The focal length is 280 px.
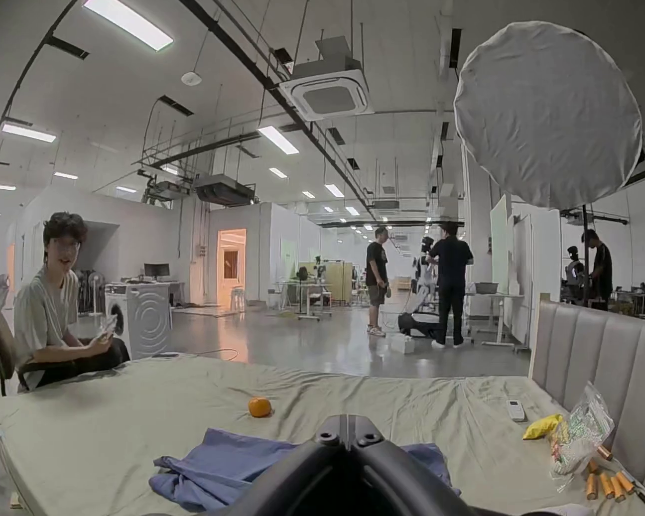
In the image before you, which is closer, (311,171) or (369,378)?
(369,378)

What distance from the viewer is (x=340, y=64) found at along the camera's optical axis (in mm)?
3002

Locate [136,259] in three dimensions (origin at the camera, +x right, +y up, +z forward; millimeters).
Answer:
(-5132, 116, 6787)

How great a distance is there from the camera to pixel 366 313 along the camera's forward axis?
21.812 ft

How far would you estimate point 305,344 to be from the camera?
3863 mm

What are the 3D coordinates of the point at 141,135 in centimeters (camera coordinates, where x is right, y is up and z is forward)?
(-543.9, 384.0, 702.5)

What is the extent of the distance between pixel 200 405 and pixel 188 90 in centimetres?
709.1

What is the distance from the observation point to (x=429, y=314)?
404.9 cm

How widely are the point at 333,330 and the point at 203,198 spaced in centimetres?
537.8

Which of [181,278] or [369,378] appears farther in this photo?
[181,278]

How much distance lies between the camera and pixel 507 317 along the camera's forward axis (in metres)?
3.853

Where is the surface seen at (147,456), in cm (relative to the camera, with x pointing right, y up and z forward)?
(-45.6, -46.9, 50.1)

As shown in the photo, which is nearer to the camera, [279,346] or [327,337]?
[279,346]

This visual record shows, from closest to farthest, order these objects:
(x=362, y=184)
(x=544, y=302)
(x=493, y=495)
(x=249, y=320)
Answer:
(x=493, y=495)
(x=544, y=302)
(x=249, y=320)
(x=362, y=184)

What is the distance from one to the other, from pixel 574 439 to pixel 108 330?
68.89 inches

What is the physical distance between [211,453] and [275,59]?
622.8 cm

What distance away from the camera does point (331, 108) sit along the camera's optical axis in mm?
3710

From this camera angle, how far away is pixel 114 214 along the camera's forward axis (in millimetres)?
6395

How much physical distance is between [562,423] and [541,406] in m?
0.312

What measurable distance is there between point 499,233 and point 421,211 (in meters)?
4.303

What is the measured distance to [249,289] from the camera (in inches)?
304.12

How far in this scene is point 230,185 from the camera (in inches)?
289.05

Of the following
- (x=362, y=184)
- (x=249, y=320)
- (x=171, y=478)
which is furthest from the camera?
(x=362, y=184)
